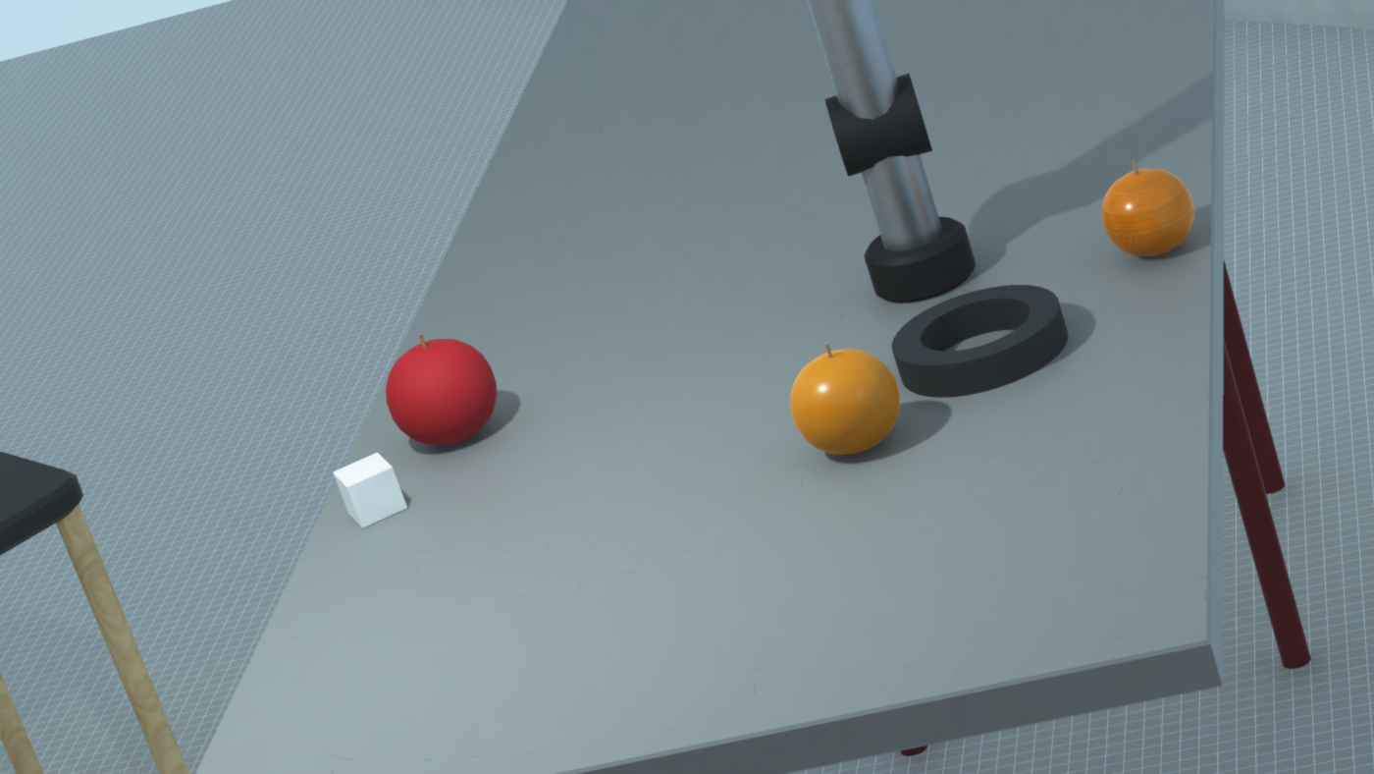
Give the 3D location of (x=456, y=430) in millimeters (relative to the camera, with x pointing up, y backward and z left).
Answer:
(-31, -2604, 161)

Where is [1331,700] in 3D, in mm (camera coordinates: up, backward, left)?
(-293, -3469, -602)

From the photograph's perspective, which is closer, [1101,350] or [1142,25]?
[1101,350]

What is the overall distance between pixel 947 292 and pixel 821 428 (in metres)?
0.265

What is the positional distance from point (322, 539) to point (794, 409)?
0.366 metres

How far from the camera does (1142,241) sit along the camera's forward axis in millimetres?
2526

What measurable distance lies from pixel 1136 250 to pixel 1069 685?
1.794 ft

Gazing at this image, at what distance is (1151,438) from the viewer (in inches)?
90.31

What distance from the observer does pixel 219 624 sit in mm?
4414

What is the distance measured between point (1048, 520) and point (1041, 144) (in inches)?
25.12

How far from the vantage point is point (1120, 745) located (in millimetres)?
3514

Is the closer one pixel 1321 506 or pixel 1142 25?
pixel 1142 25

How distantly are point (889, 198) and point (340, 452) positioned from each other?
2289 mm

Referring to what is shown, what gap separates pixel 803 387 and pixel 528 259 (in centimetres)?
59.0

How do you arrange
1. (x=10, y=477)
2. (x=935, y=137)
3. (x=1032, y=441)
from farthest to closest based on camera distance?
1. (x=10, y=477)
2. (x=935, y=137)
3. (x=1032, y=441)

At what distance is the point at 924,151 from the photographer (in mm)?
2582

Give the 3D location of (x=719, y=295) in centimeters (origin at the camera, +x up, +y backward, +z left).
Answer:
(6.8, -273.6, -2.4)

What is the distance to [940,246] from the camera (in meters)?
2.596

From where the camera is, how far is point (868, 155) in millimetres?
2572

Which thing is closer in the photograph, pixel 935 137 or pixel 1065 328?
pixel 1065 328

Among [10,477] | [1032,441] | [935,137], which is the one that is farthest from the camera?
[10,477]

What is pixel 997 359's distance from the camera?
242.6cm

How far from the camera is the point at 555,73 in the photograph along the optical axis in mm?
3357
